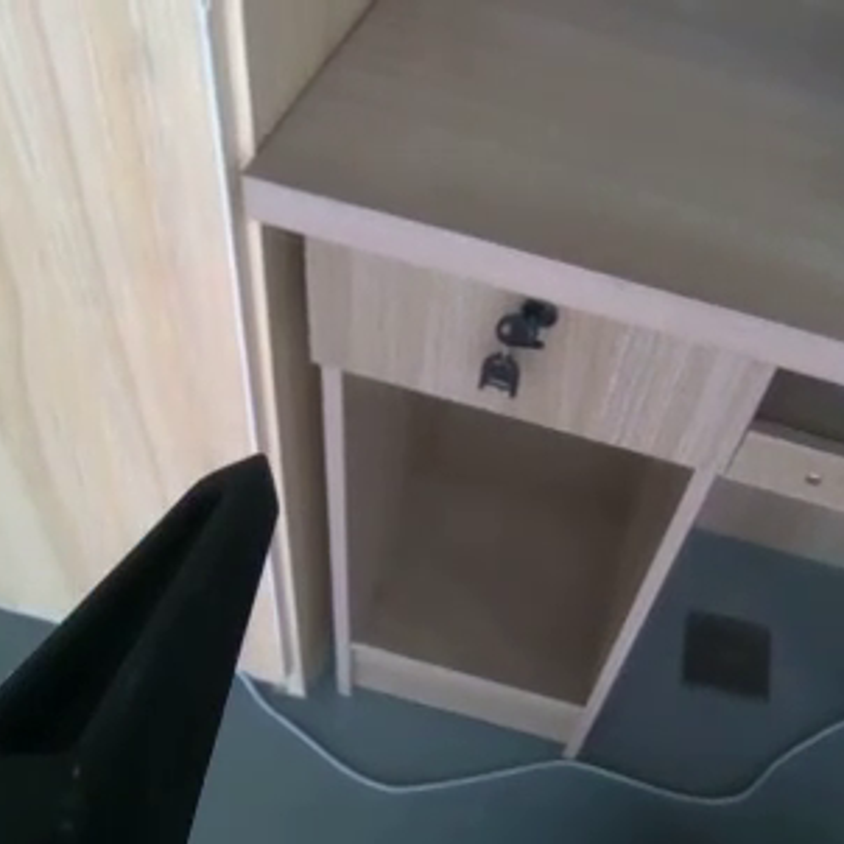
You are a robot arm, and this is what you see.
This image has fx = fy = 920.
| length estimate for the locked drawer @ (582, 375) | 28.7 cm |
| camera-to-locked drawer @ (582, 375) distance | 58.0 cm |
